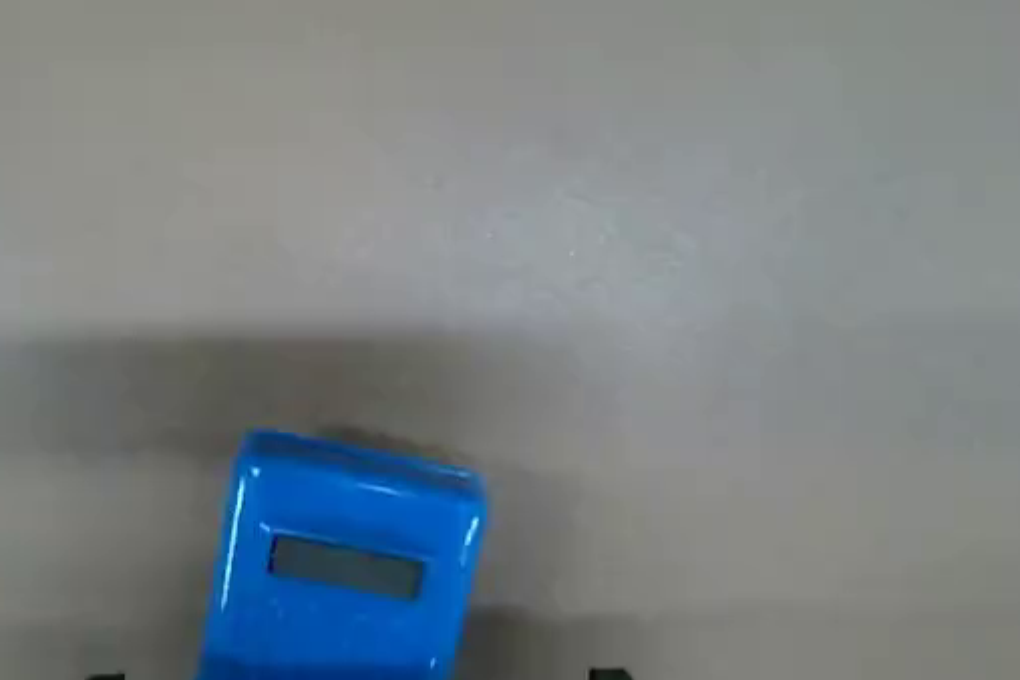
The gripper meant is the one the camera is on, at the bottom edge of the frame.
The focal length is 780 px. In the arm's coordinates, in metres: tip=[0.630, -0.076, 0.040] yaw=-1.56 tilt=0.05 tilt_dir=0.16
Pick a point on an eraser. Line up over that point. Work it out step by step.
Eraser: pixel (330, 652)
Going straight down, the gripper lands at: (366, 676)
Gap right in the image ~ -0.007 m
Gap up in the image ~ 0.005 m
Image right, in the arm's axes = (cos(yaw), sin(yaw)) = (cos(-1.56), sin(-1.56)) = (0.011, -1.000)
Image up, in the arm's axes = (-sin(yaw), cos(yaw)) = (1.000, 0.011)
Move = gap right * image right + gap up * image up = -0.007 * (0.011, -1.000) + 0.005 * (1.000, 0.011) = (0.005, 0.007) m
Goal = tip + move = (0.630, -0.076) + (0.005, 0.007) = (0.635, -0.069) m
Length of the move = sqrt(0.005**2 + 0.007**2) = 0.009 m
Lined up to begin with (within 0.02 m)? 0.009 < 0.02, so yes
